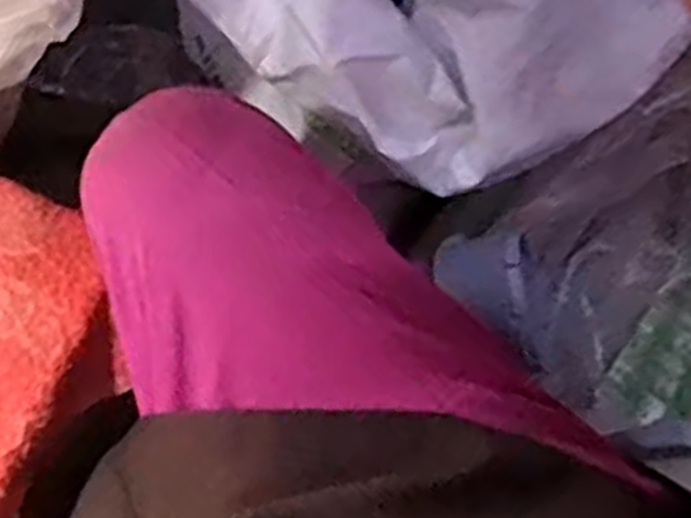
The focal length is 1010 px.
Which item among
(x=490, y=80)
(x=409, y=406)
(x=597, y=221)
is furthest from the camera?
(x=597, y=221)

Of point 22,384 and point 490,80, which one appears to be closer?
point 22,384

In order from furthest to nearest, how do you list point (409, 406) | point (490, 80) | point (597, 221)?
point (597, 221)
point (490, 80)
point (409, 406)

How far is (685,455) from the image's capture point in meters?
0.604

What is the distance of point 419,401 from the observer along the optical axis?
18.95 inches

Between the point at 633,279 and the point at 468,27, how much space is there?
21.8 cm

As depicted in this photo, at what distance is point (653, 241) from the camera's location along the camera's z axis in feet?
2.389

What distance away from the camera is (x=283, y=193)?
1.660 feet

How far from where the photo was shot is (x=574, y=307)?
726 millimetres

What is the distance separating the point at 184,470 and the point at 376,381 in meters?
0.103

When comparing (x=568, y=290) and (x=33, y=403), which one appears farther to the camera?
(x=568, y=290)

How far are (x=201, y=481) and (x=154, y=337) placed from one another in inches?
2.85

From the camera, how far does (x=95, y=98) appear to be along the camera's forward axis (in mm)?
902

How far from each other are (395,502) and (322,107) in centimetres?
31.1

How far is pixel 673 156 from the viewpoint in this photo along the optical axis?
703 mm

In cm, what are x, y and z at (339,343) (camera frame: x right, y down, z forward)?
(-0.4, 3.9, 48.3)

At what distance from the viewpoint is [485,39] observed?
0.640 m

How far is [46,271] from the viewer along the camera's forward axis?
1.723 feet

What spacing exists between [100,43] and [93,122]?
0.072m

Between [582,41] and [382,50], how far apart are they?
12.1cm

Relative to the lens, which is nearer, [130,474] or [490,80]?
[130,474]

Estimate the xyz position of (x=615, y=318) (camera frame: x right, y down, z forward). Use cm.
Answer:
(18.0, 3.9, 73.0)

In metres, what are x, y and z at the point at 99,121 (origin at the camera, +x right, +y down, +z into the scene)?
(-0.226, -0.126, 0.906)
